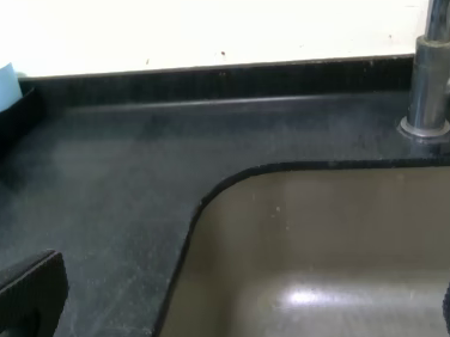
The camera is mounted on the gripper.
Operator: How far forward of the tool tip is the faucet, along the tool axis?
Robot: 0.288m
Operator: The faucet is to the right of the end effector, true? Reply YES or NO.
Robot: YES
